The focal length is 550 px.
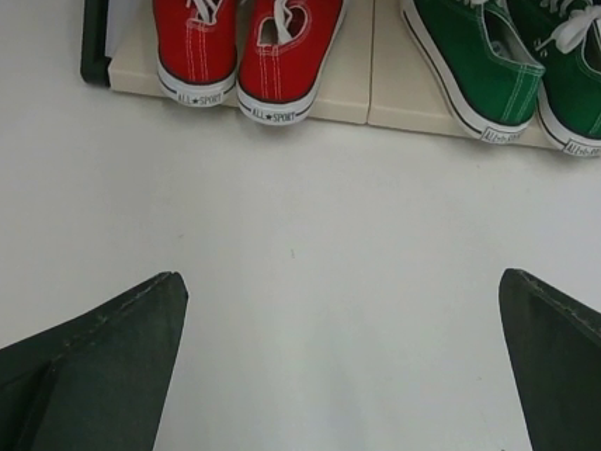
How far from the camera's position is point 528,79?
407 mm

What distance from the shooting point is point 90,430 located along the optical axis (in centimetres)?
9.9

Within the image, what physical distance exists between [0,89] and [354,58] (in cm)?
31.8

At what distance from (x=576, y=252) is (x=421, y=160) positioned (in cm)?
15.1

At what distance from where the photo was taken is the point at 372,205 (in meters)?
0.453

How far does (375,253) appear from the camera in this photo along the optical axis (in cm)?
42.9

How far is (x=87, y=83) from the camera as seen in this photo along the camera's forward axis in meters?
0.505

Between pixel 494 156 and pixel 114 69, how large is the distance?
1.143 ft

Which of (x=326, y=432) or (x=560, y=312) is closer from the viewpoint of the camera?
(x=560, y=312)

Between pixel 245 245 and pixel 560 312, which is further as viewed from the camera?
pixel 245 245

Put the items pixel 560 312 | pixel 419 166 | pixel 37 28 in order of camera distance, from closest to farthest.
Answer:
1. pixel 560 312
2. pixel 419 166
3. pixel 37 28

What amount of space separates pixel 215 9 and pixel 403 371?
0.309 meters

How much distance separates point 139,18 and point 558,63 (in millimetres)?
379

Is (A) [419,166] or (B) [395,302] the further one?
(A) [419,166]

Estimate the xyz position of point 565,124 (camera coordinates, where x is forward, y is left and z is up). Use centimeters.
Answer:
(44.6, -22.4, 8.5)

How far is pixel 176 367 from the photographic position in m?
0.372

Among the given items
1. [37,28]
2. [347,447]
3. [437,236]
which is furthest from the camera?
[37,28]

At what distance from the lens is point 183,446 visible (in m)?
0.346

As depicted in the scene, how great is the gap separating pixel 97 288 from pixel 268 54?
0.685 feet

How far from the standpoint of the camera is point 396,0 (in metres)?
0.570

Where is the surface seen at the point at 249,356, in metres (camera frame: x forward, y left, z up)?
(0.380, 0.034, -0.089)

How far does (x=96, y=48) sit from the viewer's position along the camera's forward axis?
0.487 meters

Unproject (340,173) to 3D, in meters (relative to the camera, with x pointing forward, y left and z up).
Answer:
(0.469, -0.035, 0.045)
